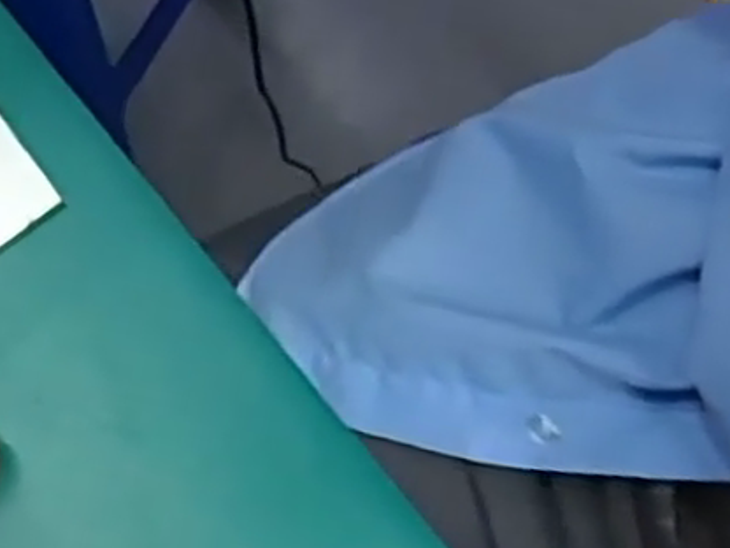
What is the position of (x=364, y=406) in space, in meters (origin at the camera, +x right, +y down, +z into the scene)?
(-0.001, 0.050, 0.445)

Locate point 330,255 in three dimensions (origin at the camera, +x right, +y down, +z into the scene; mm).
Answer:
(-15, -7, 468)

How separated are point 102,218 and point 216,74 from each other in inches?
26.22

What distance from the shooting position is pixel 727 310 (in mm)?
358

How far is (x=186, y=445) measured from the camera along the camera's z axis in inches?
12.89

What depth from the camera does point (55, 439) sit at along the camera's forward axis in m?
0.322

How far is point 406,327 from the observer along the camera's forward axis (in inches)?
17.18

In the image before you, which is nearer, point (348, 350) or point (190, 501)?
point (190, 501)

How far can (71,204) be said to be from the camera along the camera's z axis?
33.6 cm

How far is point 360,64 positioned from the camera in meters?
1.207

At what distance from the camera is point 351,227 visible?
47.4cm

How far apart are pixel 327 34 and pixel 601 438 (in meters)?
0.851

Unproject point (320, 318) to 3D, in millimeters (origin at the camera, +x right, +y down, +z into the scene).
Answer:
(-18, 17, 454)

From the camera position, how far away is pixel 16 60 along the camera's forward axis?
1.107 ft

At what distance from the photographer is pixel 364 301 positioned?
445 mm

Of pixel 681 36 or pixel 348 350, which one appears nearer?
pixel 348 350

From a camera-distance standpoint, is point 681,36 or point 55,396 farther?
point 681,36

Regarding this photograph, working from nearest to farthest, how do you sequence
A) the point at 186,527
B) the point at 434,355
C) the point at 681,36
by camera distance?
the point at 186,527, the point at 434,355, the point at 681,36

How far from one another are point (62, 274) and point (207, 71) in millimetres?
674

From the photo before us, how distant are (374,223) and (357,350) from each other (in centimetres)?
5.3

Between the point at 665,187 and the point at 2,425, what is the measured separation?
0.243 metres

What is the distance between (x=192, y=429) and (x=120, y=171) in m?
0.080

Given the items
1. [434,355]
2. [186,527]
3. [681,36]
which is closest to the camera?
[186,527]
